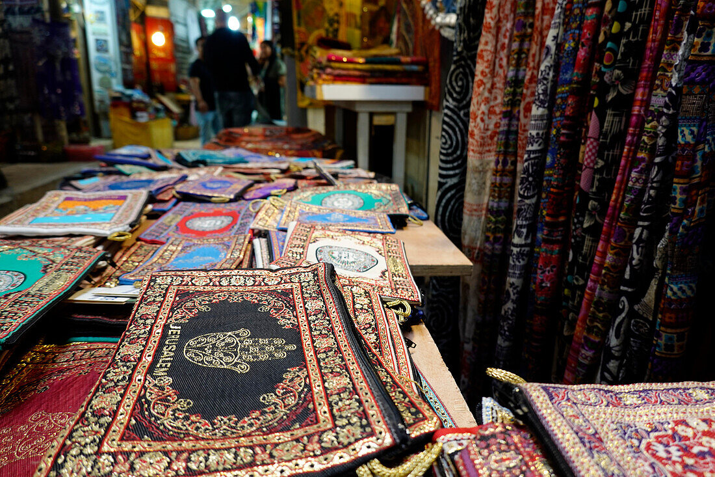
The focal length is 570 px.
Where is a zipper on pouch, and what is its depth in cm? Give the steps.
Location: (367, 367)
Edges: (326, 266), (405, 447)
Apparent size = sqrt((405 - 326)**2 + (447 - 266)**2) = 197 px
Real size ~ 17.6 cm
Distance = focal length * real size / apparent size = 570 * 17.6 / 197 = 50.9 cm
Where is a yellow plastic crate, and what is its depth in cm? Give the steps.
Location: (142, 132)
Edges: (109, 127), (173, 135)
Apparent size = sqrt((173 - 109)**2 + (135 - 127)**2) = 64 px
Real size ~ 48.6 cm
Distance = focal length * real size / apparent size = 570 * 48.6 / 64 = 432.8 cm
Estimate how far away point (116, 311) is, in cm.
70.5
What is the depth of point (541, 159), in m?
0.962
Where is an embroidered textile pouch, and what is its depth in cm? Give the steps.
Location: (354, 258)
Edges: (288, 239), (414, 278)
Apparent size = sqrt((414 - 288)**2 + (278 - 239)**2) = 132 px
Real size ~ 18.6 cm
Distance = focal length * real size / apparent size = 570 * 18.6 / 132 = 80.3 cm
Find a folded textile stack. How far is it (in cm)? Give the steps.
Location: (276, 142)
Edges: (207, 143), (338, 148)
Apparent size = sqrt((338 - 207)**2 + (148 - 143)**2) = 131 px
Real size ~ 49.5 cm
Distance = focal length * real size / apparent size = 570 * 49.5 / 131 = 215.4 cm
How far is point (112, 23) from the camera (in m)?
4.923
